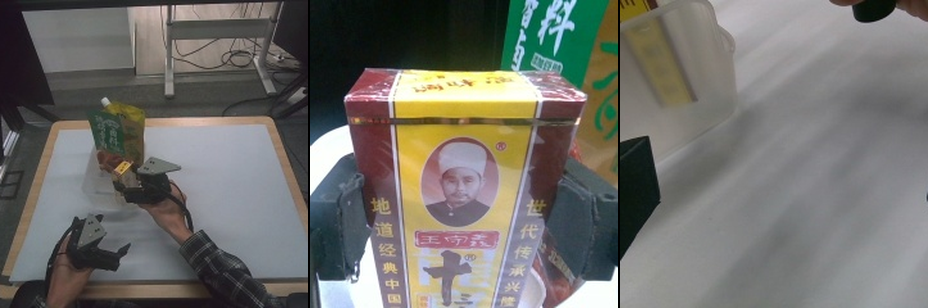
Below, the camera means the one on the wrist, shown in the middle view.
The image puts pixel x=333, y=77 at a depth of 104.4 centimeters.
Of the red-and-yellow box at x=459, y=193 and pixel x=608, y=71, the one farther from the camera is pixel x=608, y=71.
Of pixel x=319, y=58 and pixel x=374, y=198, nearest the camera position is pixel x=374, y=198.
The image puts pixel x=403, y=118 at a depth of 7.3 centimeters.
